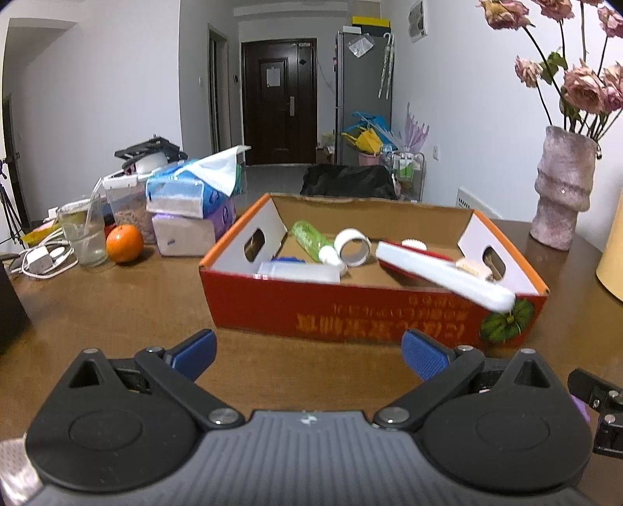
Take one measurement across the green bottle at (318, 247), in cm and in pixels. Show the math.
Real size ≈ 3.3 cm
Edges: (310, 256), (327, 239)
Apparent size = √((327 − 310)² + (256 − 239)²) = 24 px
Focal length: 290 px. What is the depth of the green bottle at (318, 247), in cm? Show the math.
Distance from the camera = focal length × real size ÷ apparent size = 290 × 3.3 ÷ 24 = 39.9 cm
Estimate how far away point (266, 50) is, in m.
3.607
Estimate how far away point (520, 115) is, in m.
0.786
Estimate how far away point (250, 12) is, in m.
3.119
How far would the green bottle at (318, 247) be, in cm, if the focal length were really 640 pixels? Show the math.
Distance from the camera = focal length × real size ÷ apparent size = 640 × 3.3 ÷ 24 = 88.0 cm
